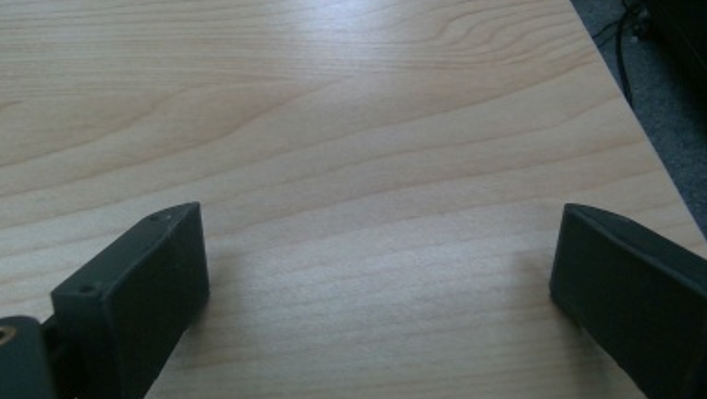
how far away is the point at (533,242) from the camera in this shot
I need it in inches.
around 4.2 in

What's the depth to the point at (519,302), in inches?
around 3.9 in

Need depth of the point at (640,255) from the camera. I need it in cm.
around 6.5 cm

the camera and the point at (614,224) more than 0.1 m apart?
no

